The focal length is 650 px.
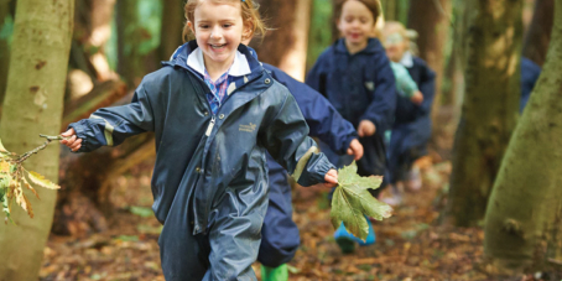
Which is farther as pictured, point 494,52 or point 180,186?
point 494,52

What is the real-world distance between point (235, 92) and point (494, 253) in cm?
264

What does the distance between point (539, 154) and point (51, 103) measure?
3248 mm

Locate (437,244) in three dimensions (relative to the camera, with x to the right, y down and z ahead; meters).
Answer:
(1.36, 0.91, 5.79)

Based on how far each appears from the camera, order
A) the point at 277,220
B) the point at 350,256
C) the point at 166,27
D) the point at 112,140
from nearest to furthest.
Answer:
1. the point at 112,140
2. the point at 277,220
3. the point at 350,256
4. the point at 166,27

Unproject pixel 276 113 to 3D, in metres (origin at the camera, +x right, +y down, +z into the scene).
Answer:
(-0.02, -0.13, 3.18)

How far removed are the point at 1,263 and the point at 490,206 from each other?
344 cm

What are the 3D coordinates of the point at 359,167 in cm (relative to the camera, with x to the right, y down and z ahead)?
(70, 25, 593)

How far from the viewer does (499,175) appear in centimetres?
472

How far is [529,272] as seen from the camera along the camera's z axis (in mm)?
4685

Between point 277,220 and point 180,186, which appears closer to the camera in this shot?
point 180,186

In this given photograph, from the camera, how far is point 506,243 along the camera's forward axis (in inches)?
184

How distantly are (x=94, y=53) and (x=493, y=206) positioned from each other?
5731mm

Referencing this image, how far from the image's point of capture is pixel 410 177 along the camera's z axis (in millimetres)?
9334

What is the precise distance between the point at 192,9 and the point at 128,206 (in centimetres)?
531

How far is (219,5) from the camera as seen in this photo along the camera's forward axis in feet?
10.1

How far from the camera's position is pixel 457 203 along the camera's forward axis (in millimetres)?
6165

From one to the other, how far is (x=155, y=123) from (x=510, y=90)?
12.8ft

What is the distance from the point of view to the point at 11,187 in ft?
8.80

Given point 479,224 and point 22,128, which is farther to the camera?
point 479,224

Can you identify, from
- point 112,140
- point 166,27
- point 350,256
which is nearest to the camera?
point 112,140

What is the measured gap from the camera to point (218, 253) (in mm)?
2944

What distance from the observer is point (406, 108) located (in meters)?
7.32
